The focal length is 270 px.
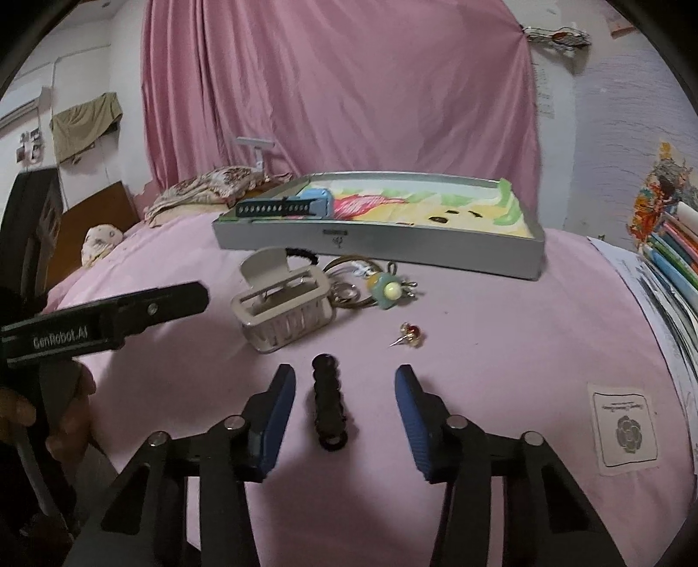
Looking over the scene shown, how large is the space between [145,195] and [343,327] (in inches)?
104.96

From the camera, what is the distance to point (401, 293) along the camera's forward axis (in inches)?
6.84

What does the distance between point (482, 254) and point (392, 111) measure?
1.144 meters

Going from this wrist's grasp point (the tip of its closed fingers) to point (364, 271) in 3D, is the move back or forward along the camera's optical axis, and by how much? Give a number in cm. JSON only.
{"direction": "forward", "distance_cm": 8.1}

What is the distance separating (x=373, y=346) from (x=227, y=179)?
116.8 cm

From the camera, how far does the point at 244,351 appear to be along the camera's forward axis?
16.3cm

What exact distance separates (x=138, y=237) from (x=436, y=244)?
1.581 m

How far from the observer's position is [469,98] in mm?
806

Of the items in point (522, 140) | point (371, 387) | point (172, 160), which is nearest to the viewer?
point (371, 387)

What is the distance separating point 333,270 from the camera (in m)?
0.230

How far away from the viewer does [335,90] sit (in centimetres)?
97.0

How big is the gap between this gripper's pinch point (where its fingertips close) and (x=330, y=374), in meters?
0.012

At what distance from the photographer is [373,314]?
0.179 metres

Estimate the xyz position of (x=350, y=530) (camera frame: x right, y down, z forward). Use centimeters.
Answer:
(0.2, 8.8, 7.7)

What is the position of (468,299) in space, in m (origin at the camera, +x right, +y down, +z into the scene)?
(0.090, -0.003, 0.180)

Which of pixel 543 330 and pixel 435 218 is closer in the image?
pixel 543 330

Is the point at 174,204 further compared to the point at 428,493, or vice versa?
the point at 174,204

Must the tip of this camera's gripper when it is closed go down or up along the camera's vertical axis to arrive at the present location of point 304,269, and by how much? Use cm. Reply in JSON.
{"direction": "up", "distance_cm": 5.9}

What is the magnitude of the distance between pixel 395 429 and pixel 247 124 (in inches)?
63.40

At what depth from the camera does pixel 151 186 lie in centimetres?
172.2

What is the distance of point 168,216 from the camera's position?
3.785 ft

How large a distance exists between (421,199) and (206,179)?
113.4cm

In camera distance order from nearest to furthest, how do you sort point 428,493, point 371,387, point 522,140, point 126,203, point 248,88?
point 428,493
point 371,387
point 522,140
point 248,88
point 126,203

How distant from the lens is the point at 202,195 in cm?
106.8

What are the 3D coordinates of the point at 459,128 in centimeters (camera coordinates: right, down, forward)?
(50.4, -77.5, 91.7)

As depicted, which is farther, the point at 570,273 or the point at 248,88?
the point at 248,88

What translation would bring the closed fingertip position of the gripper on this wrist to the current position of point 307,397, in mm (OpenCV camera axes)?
(-21, 12, 4)
